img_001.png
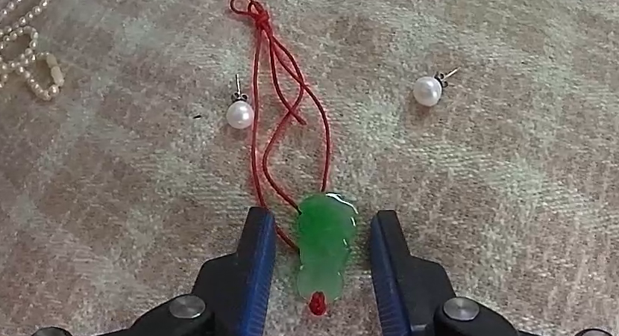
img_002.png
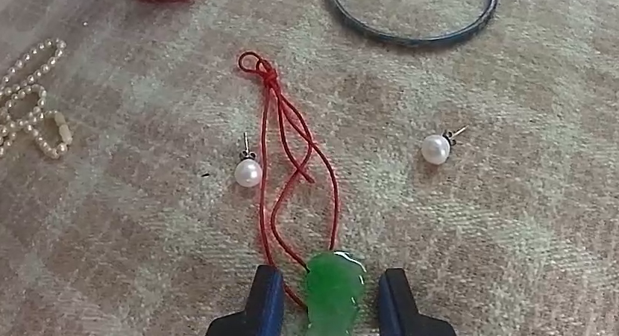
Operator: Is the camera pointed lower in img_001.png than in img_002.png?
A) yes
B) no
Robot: A
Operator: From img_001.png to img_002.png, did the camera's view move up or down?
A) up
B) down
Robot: A
